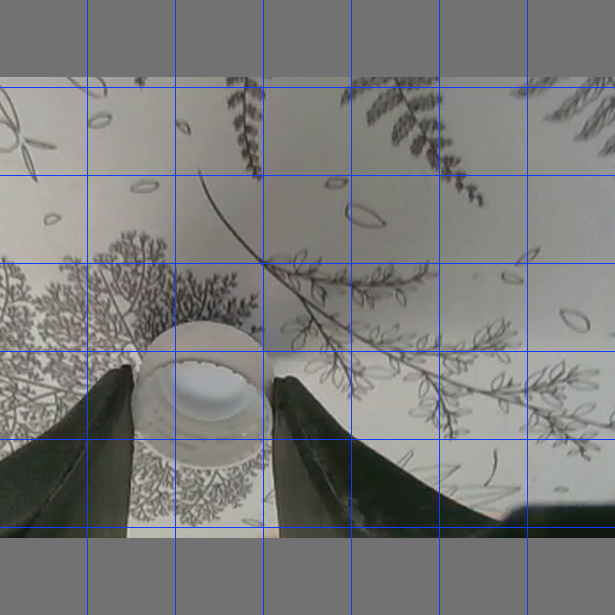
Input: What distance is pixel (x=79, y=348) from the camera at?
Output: 0.157 meters
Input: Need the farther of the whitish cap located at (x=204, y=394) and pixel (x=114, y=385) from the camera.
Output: the whitish cap located at (x=204, y=394)
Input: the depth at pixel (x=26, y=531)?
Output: 0.062 meters
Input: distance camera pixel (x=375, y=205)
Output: 0.139 meters
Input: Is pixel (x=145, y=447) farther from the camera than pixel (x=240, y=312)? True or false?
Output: true
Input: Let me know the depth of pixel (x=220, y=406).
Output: 0.153 meters
